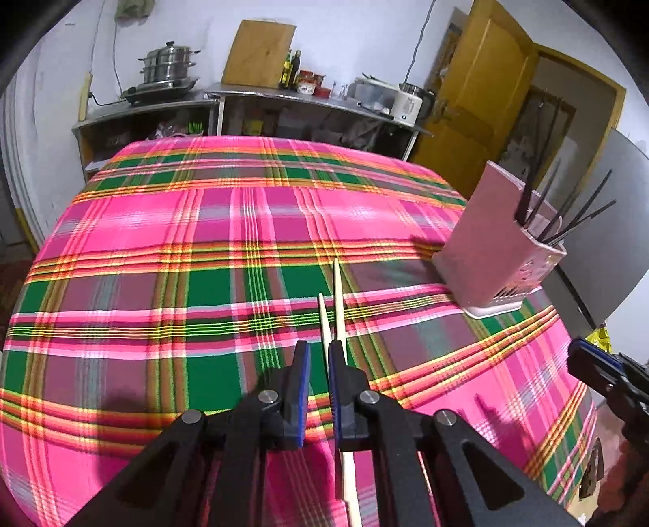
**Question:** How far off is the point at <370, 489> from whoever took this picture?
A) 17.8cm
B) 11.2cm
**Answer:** B

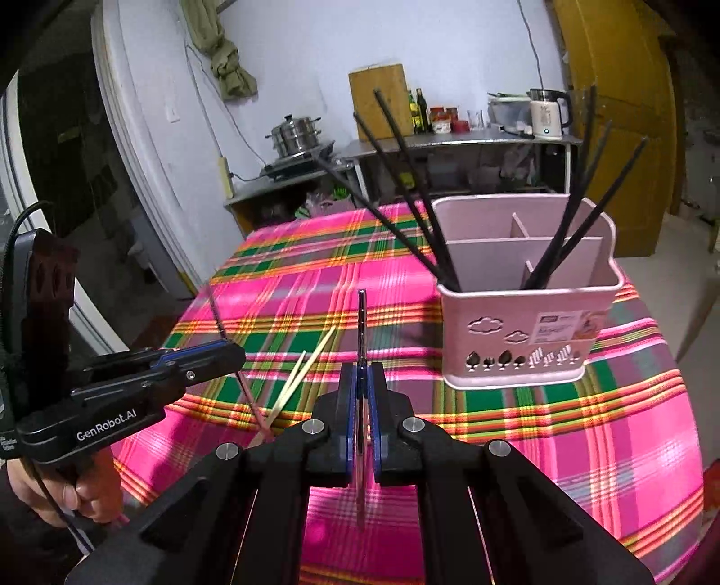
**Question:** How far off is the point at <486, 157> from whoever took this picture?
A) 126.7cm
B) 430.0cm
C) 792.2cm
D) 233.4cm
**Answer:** A

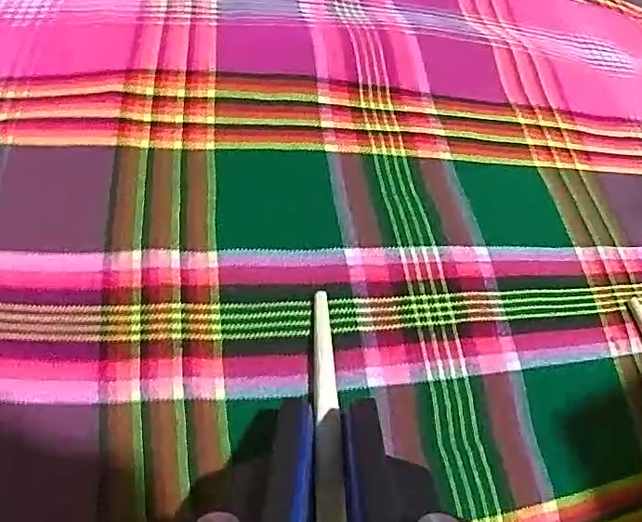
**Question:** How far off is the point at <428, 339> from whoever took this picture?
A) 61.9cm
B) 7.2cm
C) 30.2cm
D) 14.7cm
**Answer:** D

